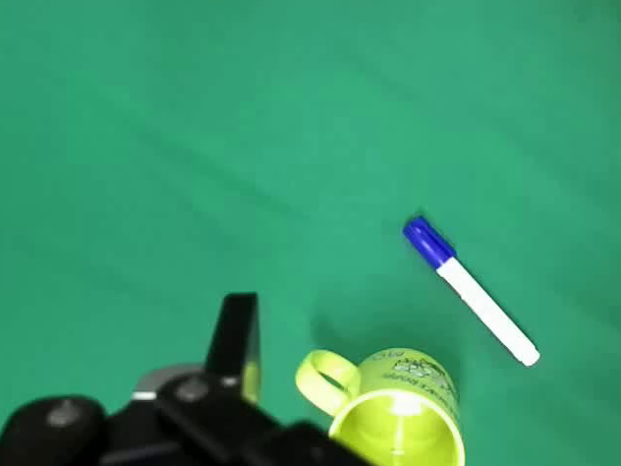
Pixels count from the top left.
### From this vantage point, how far off is the blue marker at pixel (474, 293)? In centimeters, please. Reply in plain English.
Maybe 50.1cm.

### Can you tell how far the yellow mug at pixel (403, 422) is from the camera? In centimeters, please. Reply in plain English.
Estimated at 53.1cm.

### Report the depth value at the spot at pixel (514, 110). In centimeters, please. Reply in plain English.
The spot at pixel (514, 110) sits about 49.3cm away.

